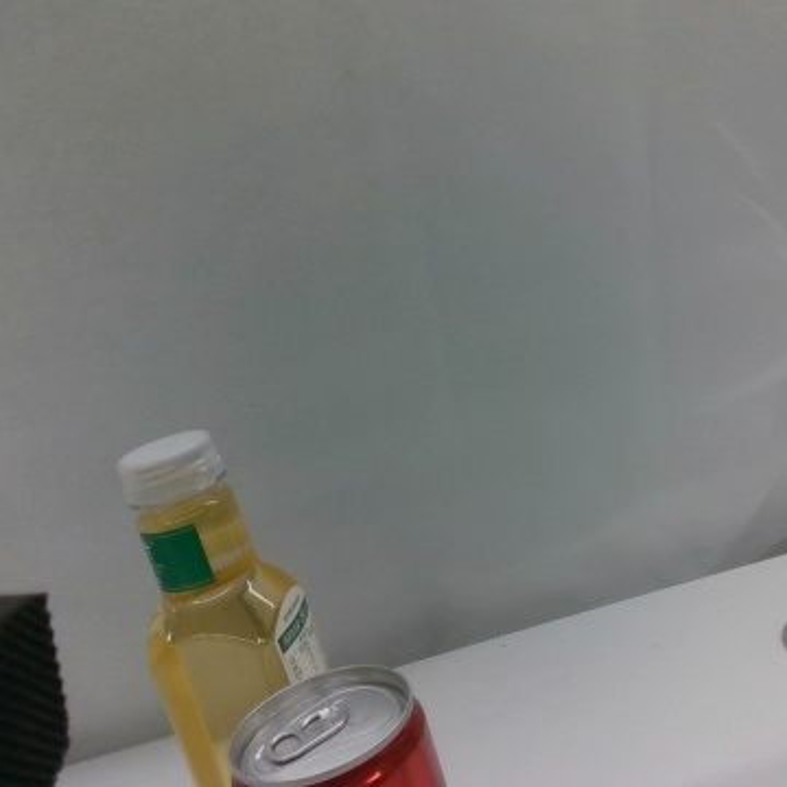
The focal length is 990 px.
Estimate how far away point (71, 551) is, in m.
0.60
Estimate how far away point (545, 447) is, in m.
0.62
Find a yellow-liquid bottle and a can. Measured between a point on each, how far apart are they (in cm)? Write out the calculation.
Yellow-liquid bottle: at (230, 643), depth: about 40.5 cm
Can: at (333, 733), depth: about 26.9 cm
Difference in the image plane: about 5.5 cm
Depth difference = 40.5 - 26.9 = 13.6 cm
Distance = sqrt(difference in the image plane^2 + depth difference^2) = sqrt(5.5^2 + 13.6^2) = 14.7 cm
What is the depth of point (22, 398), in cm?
57.8
